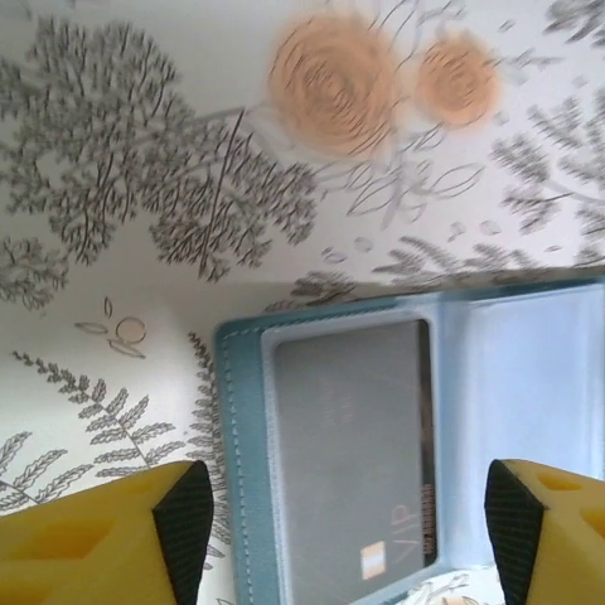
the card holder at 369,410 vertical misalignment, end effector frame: 0.021 m down
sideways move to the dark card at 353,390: 0.002 m right
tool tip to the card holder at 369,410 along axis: 0.049 m
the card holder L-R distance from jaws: 0.007 m right
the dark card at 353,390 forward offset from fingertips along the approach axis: 0.049 m
